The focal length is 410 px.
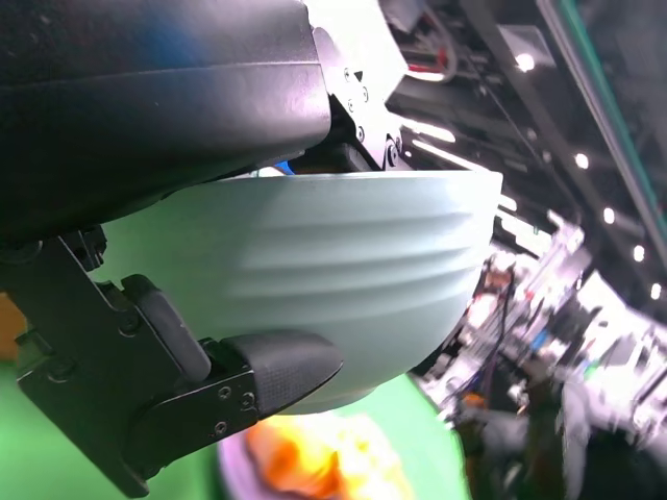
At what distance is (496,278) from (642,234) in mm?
2663

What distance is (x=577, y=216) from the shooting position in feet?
15.495

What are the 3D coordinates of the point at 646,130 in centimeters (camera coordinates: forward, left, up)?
(318.2, -241.2, 95.2)

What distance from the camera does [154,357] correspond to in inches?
2.69

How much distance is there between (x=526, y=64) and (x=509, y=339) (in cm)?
223.4

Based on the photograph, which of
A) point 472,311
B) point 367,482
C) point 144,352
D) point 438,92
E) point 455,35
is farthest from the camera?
point 438,92

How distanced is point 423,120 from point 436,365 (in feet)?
11.021

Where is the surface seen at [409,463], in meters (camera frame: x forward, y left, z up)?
(0.521, -0.087, -0.272)

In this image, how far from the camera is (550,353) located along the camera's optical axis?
9.683ft

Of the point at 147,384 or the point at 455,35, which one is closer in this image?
the point at 147,384

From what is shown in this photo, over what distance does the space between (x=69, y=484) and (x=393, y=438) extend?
40.1cm

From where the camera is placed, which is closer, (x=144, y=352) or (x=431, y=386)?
(x=144, y=352)

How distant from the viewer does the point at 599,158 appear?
383.4cm

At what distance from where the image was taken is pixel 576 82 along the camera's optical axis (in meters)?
3.110

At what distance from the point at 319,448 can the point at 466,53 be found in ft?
13.145

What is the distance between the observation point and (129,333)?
65 millimetres

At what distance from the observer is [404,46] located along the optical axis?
4091mm

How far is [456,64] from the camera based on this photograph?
386.5 cm

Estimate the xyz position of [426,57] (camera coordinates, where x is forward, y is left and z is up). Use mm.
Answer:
(4046, -854, 1927)

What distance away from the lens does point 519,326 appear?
266.4 centimetres

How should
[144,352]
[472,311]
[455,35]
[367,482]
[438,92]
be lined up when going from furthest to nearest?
[438,92] > [455,35] > [472,311] > [367,482] > [144,352]

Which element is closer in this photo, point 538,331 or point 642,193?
point 538,331

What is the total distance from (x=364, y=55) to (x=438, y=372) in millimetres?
2135
